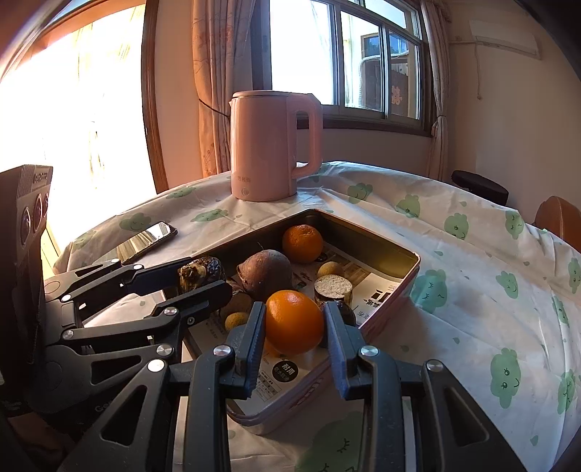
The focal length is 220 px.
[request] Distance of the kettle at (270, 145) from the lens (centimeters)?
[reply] 37.1 cm.
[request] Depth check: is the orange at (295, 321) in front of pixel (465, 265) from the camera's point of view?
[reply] Yes.
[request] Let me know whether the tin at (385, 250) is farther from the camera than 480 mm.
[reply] No.
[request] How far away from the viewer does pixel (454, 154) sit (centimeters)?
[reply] 181.5 cm.
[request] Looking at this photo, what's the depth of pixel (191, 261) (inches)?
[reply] 6.2 in.
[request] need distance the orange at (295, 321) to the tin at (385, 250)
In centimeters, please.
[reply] 15.0 cm.
